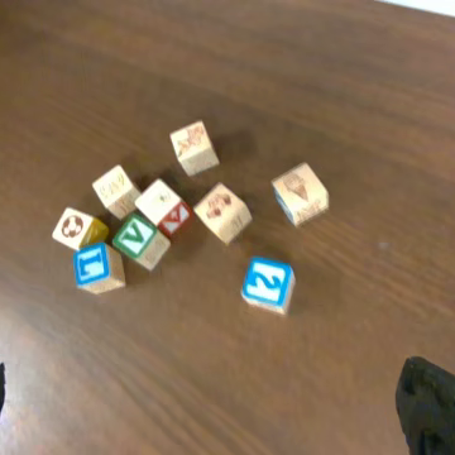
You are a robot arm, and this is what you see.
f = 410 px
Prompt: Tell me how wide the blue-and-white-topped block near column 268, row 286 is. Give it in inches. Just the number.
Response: 1.3

